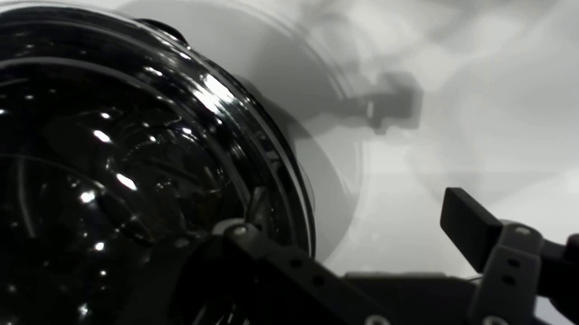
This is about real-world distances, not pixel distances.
dist point (529, 57) to point (397, 264)?
=> 19.1 cm
How far does the camera sit from point (397, 264)?
=> 29.6 cm
Distance of point (298, 69) from the lens?
=> 25.1 cm
Please determine how far apart point (429, 108) and point (298, 69) are.
=> 10.3 cm
Depth check: is point (253, 16) in front of point (410, 300) from the camera's point of view? Write 1 for yes and 0 for no.
=> 0
From this vantage point, how far off is point (529, 57)?
=> 23.0 cm
How far from the camera would you say point (429, 108) is?
=> 25.0 cm
I want to know how far point (434, 30) is from point (253, 16).
=> 12.9 cm
